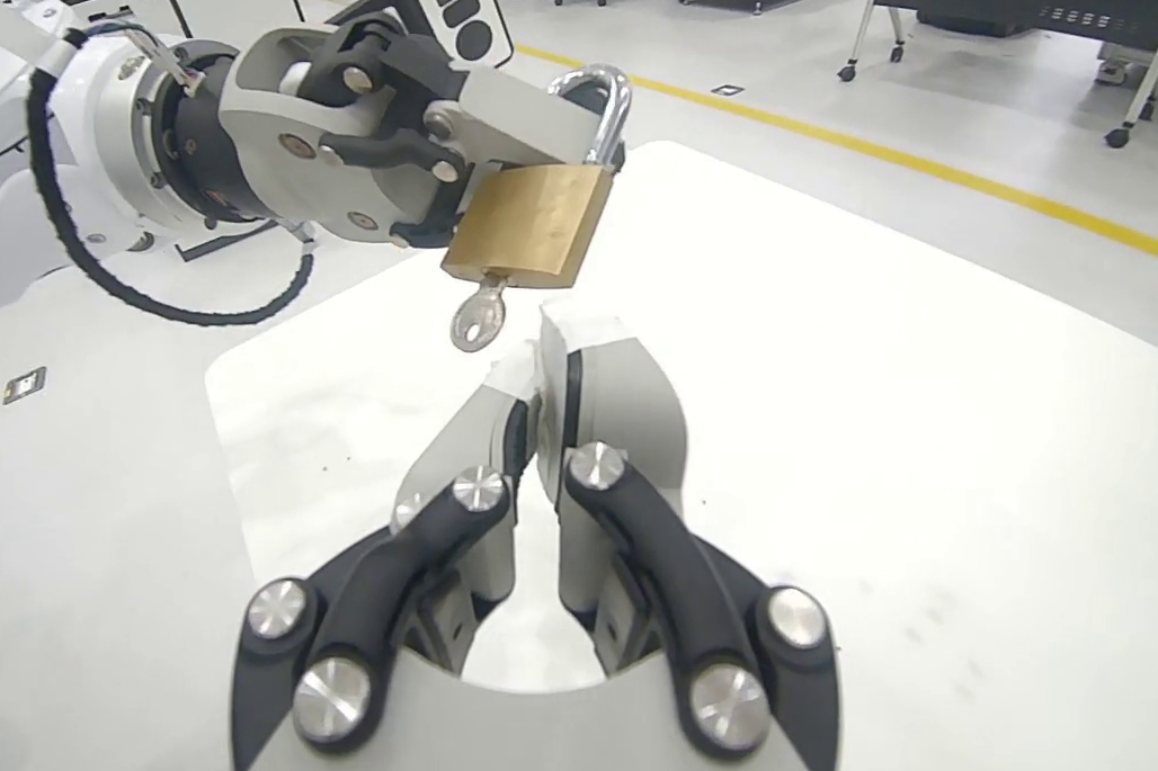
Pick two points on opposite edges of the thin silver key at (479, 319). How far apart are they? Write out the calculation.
Real size ≈ 2.0 cm
Endpoints: (455, 345), (502, 295)
Size in pixels = √((502 − 455)² + (345 − 295)²) = 69 px
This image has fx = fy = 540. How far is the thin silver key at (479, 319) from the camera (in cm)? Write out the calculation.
Distance = focal length × real size ÷ size in pixels = 540 × 2.0 ÷ 69 = 15.7 cm
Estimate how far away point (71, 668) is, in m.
1.108
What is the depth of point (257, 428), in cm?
46.8
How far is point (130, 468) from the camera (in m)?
1.516
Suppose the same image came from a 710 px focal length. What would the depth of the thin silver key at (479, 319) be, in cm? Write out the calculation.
Distance = focal length × real size ÷ size in pixels = 710 × 2.0 ÷ 69 = 20.6 cm
